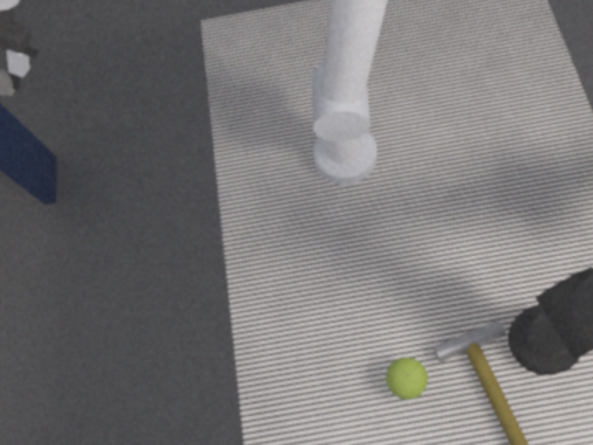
the hammer located at x=508, y=422 camera range: 79.5 cm.
the spot at x=214, y=201 depth (from camera): 195.2 cm.
estimated depth of the spot at x=373, y=132: 103.8 cm.
